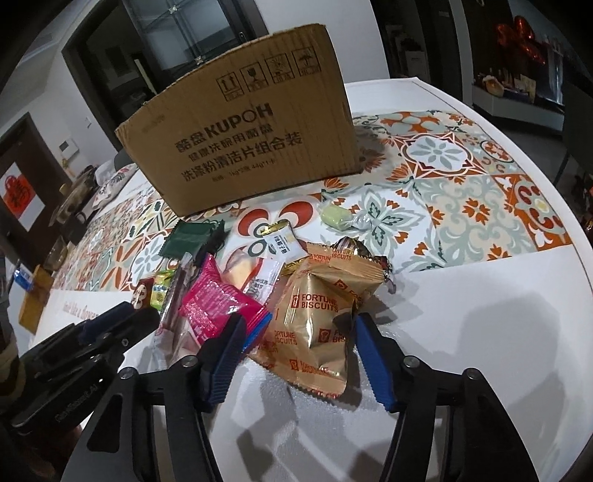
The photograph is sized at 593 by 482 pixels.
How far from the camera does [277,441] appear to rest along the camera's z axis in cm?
10.0

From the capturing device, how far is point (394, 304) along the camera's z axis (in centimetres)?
13.1

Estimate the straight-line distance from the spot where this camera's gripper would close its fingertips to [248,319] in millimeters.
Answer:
32

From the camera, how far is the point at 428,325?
0.116 metres

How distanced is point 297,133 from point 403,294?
15.5 cm

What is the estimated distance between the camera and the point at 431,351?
106 mm

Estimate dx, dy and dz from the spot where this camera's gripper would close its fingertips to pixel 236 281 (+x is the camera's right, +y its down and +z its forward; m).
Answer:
(-0.048, -0.017, 0.035)

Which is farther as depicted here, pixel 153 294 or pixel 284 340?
pixel 153 294

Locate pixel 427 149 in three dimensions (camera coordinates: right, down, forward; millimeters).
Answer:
(146, -122, 212)

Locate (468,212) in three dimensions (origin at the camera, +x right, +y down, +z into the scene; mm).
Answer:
(139, -36, 149)

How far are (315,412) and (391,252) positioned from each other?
4.57 inches

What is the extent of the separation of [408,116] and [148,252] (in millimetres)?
425

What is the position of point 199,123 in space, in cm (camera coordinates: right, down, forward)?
(-9.0, -11.9, 16.6)

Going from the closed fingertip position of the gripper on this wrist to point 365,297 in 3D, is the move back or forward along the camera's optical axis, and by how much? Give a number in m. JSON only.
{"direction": "back", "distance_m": 0.018}

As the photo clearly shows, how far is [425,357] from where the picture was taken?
10.6 centimetres

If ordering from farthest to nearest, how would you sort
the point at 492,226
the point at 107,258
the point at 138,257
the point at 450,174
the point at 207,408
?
the point at 107,258 → the point at 138,257 → the point at 450,174 → the point at 492,226 → the point at 207,408

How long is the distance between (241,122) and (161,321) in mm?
181

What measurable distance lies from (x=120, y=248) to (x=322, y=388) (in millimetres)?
401

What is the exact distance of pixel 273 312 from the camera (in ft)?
0.438

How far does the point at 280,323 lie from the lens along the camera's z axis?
11.7cm

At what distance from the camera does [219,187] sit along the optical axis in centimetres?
23.1

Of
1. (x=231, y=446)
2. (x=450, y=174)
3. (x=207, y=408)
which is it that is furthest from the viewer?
(x=450, y=174)

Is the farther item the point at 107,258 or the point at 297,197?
the point at 107,258

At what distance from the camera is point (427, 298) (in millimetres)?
125

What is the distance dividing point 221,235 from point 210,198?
0.059 meters

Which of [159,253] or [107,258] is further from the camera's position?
[107,258]

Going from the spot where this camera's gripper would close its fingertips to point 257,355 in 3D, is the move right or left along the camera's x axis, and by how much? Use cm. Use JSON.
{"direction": "left", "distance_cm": 2.7}
